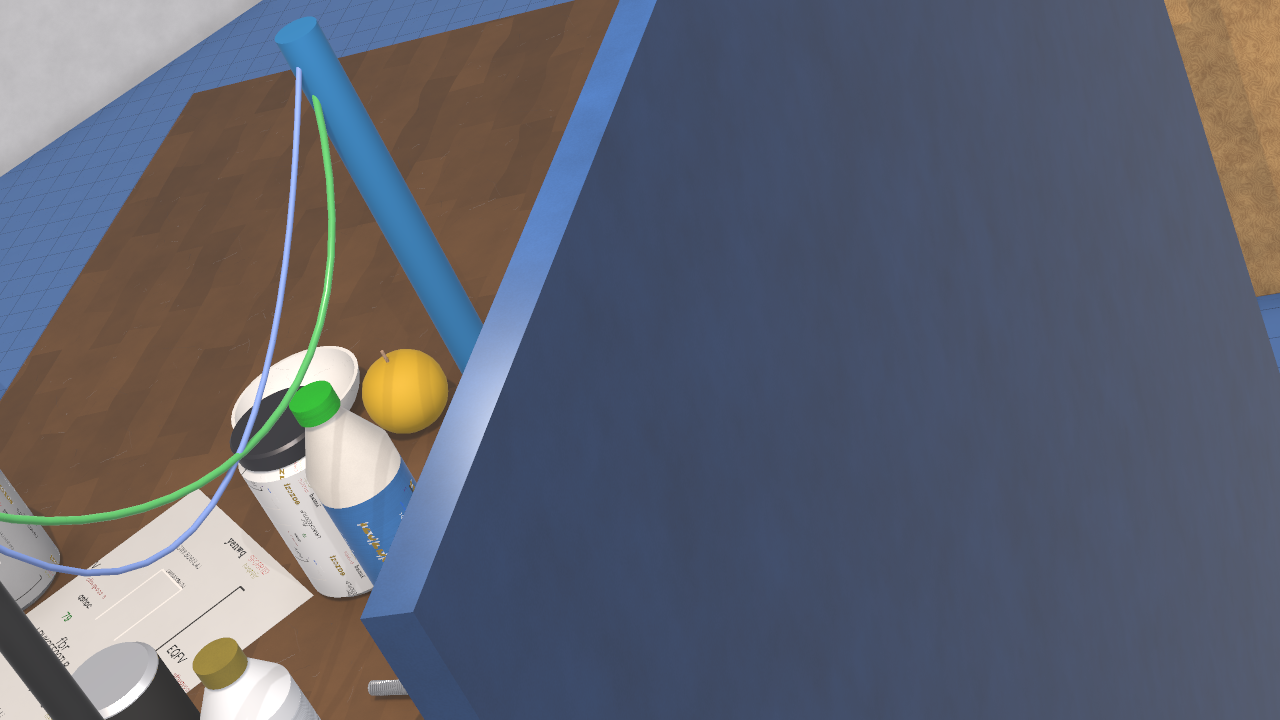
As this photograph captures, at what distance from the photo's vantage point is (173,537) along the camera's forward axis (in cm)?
178.1

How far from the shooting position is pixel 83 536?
72.10 inches

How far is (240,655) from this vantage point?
1.423m

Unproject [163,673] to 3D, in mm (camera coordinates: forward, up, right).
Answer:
(1460, -191, -290)

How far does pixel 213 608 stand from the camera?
5.545 ft

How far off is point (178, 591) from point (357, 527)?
241 millimetres

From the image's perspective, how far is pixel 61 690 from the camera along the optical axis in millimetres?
1152

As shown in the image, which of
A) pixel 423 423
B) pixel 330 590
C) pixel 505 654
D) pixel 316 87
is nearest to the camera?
pixel 505 654

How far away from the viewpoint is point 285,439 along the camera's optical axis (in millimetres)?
1565

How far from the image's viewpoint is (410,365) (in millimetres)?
1733

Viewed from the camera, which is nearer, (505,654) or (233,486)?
(505,654)

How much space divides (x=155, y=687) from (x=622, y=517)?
2.007ft

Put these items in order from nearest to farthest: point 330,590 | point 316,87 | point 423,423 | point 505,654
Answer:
point 505,654 → point 316,87 → point 330,590 → point 423,423

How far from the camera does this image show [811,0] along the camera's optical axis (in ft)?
4.031

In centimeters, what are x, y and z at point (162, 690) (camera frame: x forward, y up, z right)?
(145.4, -20.0, -28.9)

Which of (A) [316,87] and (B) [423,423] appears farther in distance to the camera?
(B) [423,423]

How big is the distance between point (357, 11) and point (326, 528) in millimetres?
2586

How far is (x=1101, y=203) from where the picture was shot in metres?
1.753

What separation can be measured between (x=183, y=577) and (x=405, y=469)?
268 millimetres

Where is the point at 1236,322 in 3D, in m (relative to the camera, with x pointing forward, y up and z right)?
(2.169, 0.034, 0.539)

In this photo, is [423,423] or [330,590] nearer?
[330,590]

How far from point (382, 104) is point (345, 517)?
748 mm

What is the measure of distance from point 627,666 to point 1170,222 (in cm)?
117.2
